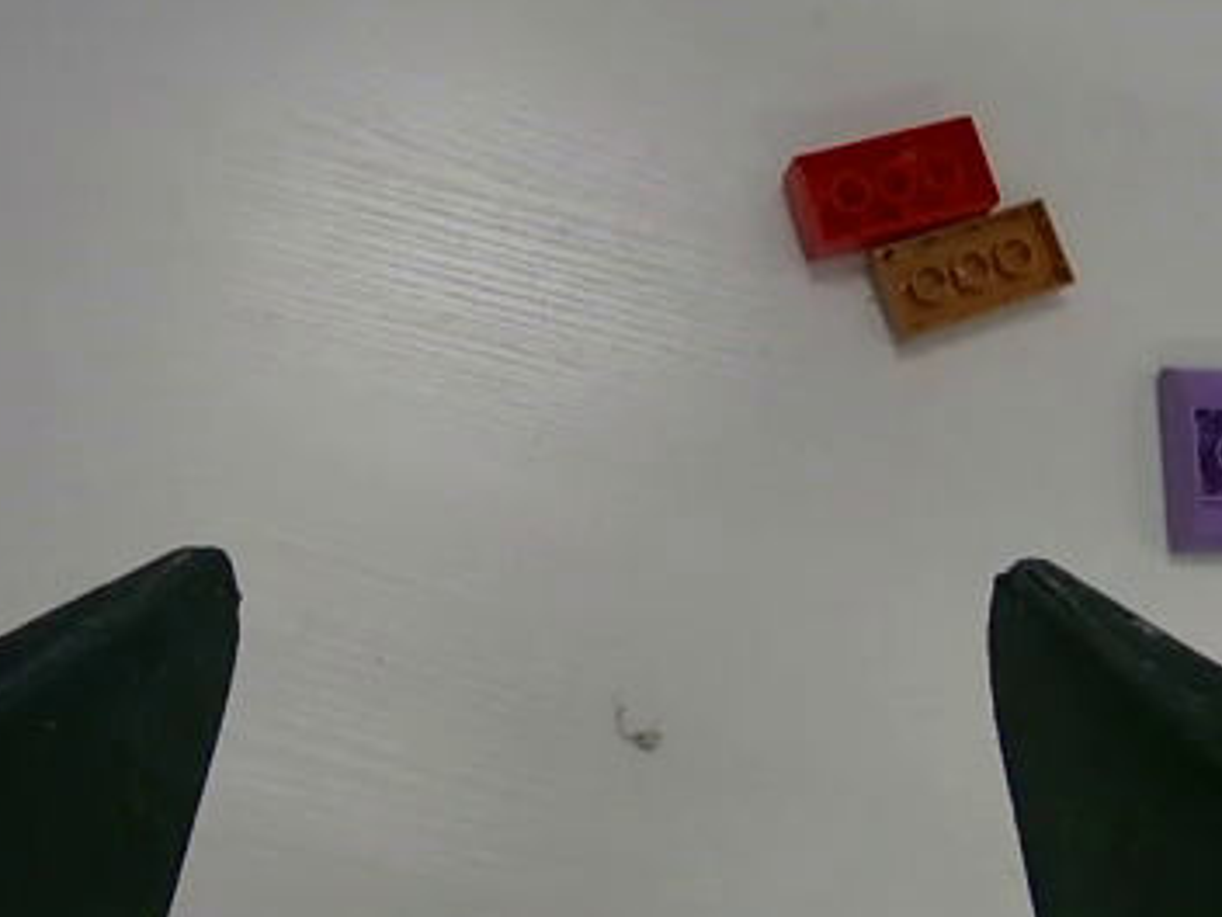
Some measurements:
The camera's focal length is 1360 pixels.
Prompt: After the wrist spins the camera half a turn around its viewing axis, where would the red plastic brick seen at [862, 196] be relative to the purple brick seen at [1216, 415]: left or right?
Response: right

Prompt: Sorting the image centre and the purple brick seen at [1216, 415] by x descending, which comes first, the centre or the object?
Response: the object

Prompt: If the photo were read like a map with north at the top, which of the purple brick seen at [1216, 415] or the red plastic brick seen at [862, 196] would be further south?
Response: the purple brick

